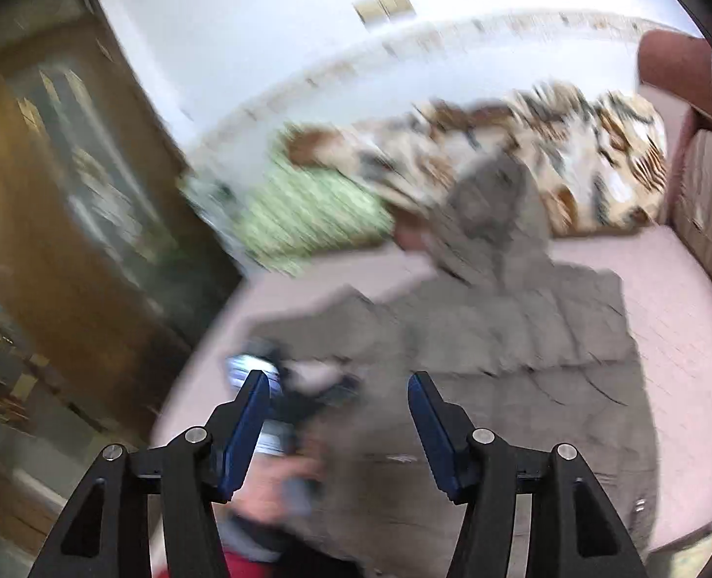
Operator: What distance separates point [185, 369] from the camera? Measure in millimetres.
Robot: 1152 mm or so.
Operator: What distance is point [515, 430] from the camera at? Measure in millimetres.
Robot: Estimated at 346 mm.
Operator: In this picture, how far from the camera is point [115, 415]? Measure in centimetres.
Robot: I'd say 85.6 cm.
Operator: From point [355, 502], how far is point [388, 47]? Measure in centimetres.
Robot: approx 114.7 cm
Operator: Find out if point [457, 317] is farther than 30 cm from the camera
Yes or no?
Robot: yes
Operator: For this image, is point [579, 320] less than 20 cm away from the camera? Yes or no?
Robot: no
